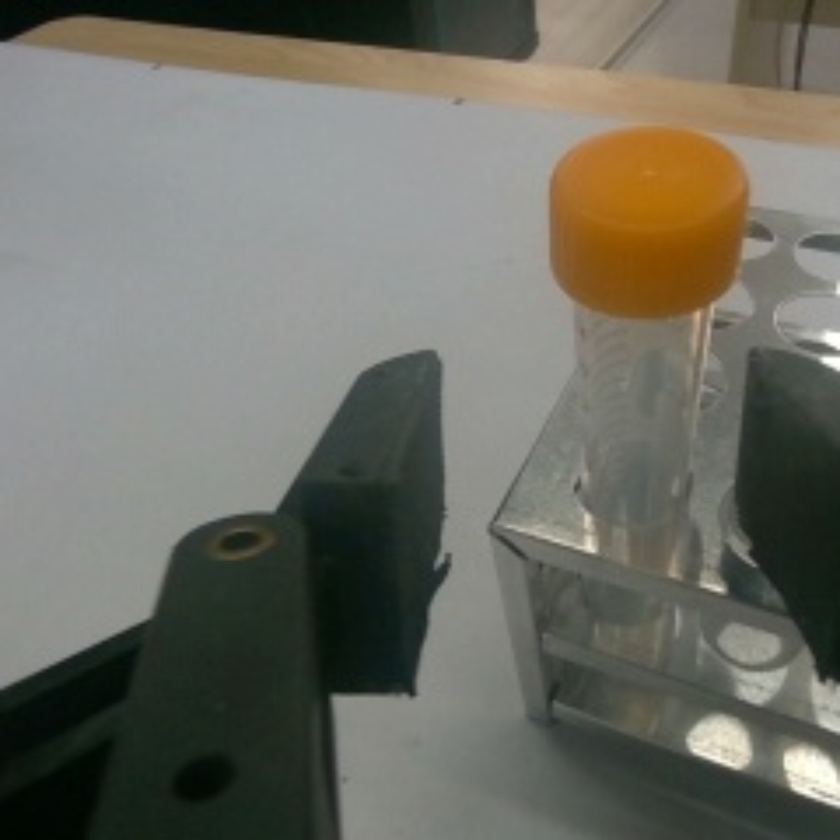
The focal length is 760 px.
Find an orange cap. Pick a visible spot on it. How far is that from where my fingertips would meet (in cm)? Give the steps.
Where the fingertips would meet: pixel (598, 464), depth ≈ 11.2 cm
Orange cap: pixel (649, 187), depth ≈ 8.0 cm
Ahead = object depth - fingertip depth = 8.0 - 11.2 = -3.2 cm
Right of the fingertips ≈ 0.3 cm
Down from the fingertips ≈ -3.1 cm
Straight-line distance = √(ahead² + right² + down²) = √((-3.2)² + 0.3² + (-3.1)²) = 4.5 cm
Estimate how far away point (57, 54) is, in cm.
46.7
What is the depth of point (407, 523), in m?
0.081
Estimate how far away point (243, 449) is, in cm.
23.0
